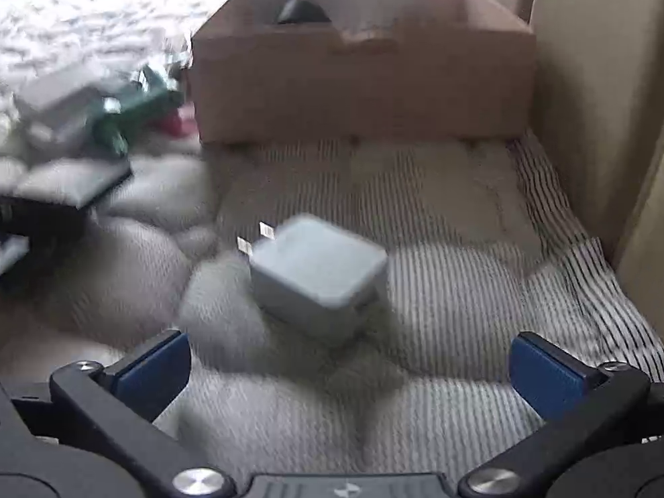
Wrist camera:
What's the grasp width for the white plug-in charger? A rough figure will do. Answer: Roughly 5 cm.
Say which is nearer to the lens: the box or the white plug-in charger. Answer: The white plug-in charger is in front.
